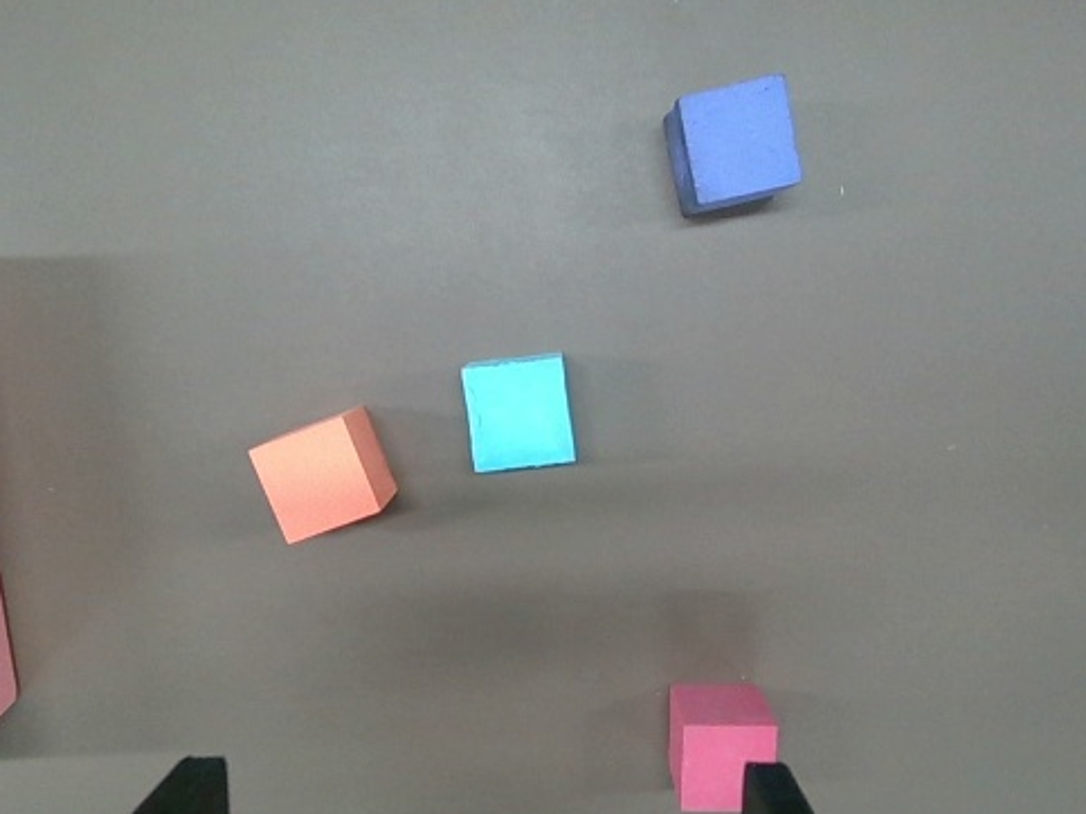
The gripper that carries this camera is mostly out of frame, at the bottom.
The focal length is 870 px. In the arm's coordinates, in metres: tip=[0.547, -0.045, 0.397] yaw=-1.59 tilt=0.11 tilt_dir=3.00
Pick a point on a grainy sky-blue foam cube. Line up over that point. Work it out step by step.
Grainy sky-blue foam cube: pixel (520, 419)
Going straight down, the gripper lands at: (534, 443)
Error right in the image ≈ -0.007 m
Error up in the image ≈ 0.014 m
Image right, in the arm's axes = (cos(yaw), sin(yaw)) = (cos(-1.59), sin(-1.59)) = (-0.019, -1.000)
Image up, in the arm's axes = (-sin(yaw), cos(yaw)) = (1.000, -0.019)
Move = error right * image right + error up * image up = -0.007 * (-0.019, -1.000) + 0.014 * (1.000, -0.019) = (0.014, 0.007) m
New position = tip + move = (0.547, -0.045) + (0.014, 0.007) = (0.561, -0.038) m
Length of the move = sqrt(0.014^2 + 0.007^2) = 0.016 m
Lined up to begin with (within 0.02 m)? 0.016 < 0.02, so yes
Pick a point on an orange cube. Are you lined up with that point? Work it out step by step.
Orange cube: pixel (324, 475)
Going straight down, the gripper lands at: (534, 443)
Error right in the image ≈ -0.120 m
Error up in the image ≈ -0.015 m
Image right, in the arm's axes = (cos(yaw), sin(yaw)) = (cos(-1.59), sin(-1.59)) = (-0.019, -1.000)
Image up, in the arm's axes = (-sin(yaw), cos(yaw)) = (1.000, -0.019)
Move = error right * image right + error up * image up = -0.120 * (-0.019, -1.000) + (-0.015) * (1.000, -0.019) = (-0.013, 0.120) m
New position = tip + move = (0.547, -0.045) + (-0.013, 0.120) = (0.534, 0.075) m
Length of the move = sqrt((-0.013)^2 + 0.120^2) = 0.121 m
Lined up (within 0.02 m)? 0.121 >= 0.02, so no
